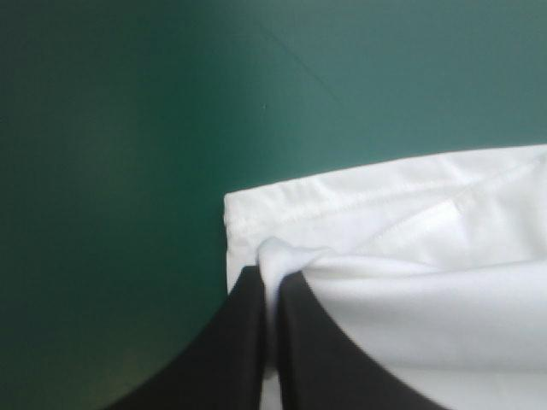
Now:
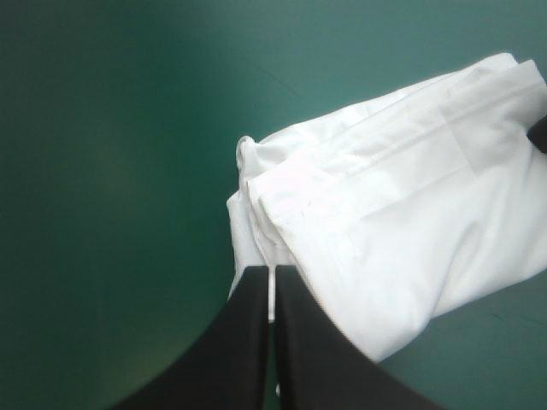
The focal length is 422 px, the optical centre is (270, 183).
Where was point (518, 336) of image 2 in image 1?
out of view
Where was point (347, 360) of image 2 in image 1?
on the gripper
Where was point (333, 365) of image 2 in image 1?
on the gripper
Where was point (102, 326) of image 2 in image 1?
out of view
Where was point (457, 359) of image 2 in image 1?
out of view
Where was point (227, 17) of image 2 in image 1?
out of view
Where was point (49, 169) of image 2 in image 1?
out of view
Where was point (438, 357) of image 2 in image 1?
out of view
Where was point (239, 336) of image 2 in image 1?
on the gripper
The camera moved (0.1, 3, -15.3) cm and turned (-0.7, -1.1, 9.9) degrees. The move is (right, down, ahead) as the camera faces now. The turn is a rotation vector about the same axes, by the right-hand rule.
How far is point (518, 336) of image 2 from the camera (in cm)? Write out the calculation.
In image 1: out of view, so can't triangulate
Depth by eye ~ 31.7 cm
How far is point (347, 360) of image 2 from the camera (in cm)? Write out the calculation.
In image 1: it moves with the camera, so can't triangulate
Depth by eye ~ 7.2 cm
